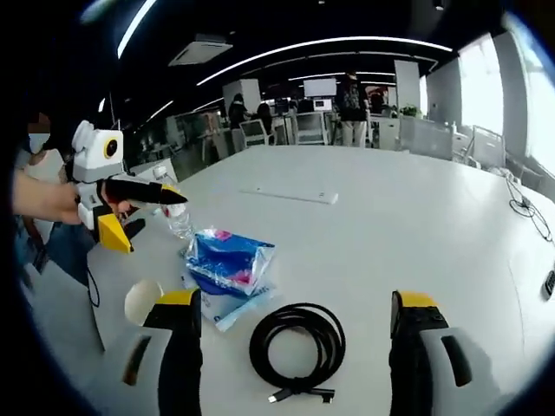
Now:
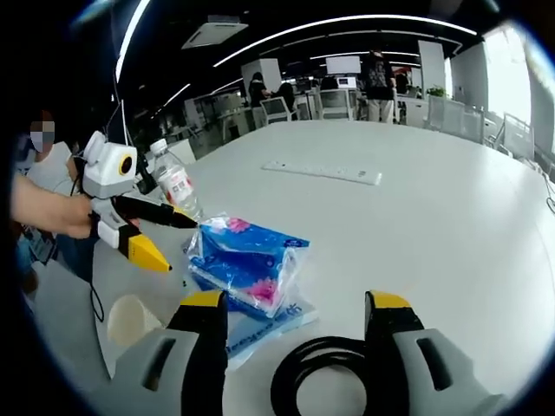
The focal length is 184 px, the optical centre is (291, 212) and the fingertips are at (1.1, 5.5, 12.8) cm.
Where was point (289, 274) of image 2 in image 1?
[260, 265]
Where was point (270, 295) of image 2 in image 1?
[248, 280]
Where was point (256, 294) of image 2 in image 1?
[237, 279]
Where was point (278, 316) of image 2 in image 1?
[254, 294]
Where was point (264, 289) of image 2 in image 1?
[243, 276]
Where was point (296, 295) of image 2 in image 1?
[266, 279]
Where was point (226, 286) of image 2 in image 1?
[216, 276]
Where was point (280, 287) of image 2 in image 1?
[254, 274]
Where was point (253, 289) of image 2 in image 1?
[235, 276]
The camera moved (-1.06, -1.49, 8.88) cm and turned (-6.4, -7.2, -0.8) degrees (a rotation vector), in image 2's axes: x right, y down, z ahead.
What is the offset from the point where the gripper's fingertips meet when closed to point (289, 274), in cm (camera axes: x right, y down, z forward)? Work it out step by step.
Match in image 1: (260, 265)
Lens distortion: small
Corrected for the turn = (260, 265) rotated by (6.4, 7.2, 0.8) degrees = (283, 243)
Disparity in y = 243 - 274 = -31 px
Pixels from centre = 243 - 212 = 31 px
Depth = (focal length * move down - pixels from centre * move ahead) / disparity = (184 * (-1.49) - 31 * 8.88) / (-31) = (-274.16 - 275.28) / (-31) = -549.44 / (-31) = 17.7 cm
Right of the camera ~ -0.2 cm
Down from the camera ~ 6.2 cm
From the fingertips = (right, down, depth) - fingertips = (-0.2, 6.2, 17.7) - (1.1, 5.5, 12.8) = (-1.3, 0.7, 4.9) cm
Between the fingers? no
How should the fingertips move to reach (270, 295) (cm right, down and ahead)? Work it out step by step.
Match in image 1: (248, 280)
Lens distortion: small
Corrected for the turn = (248, 280) rotated by (6.4, 7.2, 0.8) degrees = (272, 256)
Disparity in y = 256 - 295 = -39 px
Pixels from centre = 256 - 212 = 44 px
Depth = (focal length * move down - pixels from centre * move ahead) / disparity = (184 * (-1.49) - 44 * 8.88) / (-39) = (-274.16 - 390.72) / (-39) = -664.88 / (-39) = 17.0 cm
Right of the camera ~ -2.2 cm
Down from the camera ~ 8.5 cm
From the fingertips = (right, down, depth) - fingertips = (-2.2, 8.5, 17.0) - (1.1, 5.5, 12.8) = (-3.3, 3.0, 4.2) cm
Between the fingers? no
